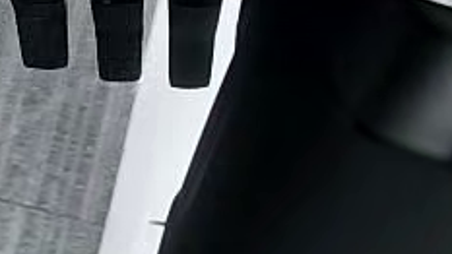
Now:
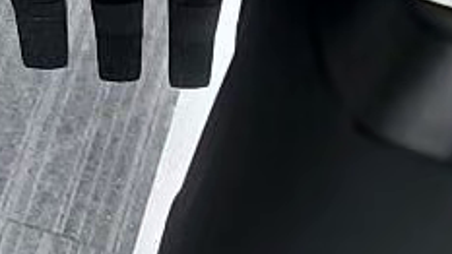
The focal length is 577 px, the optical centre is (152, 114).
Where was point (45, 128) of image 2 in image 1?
[10, 101]
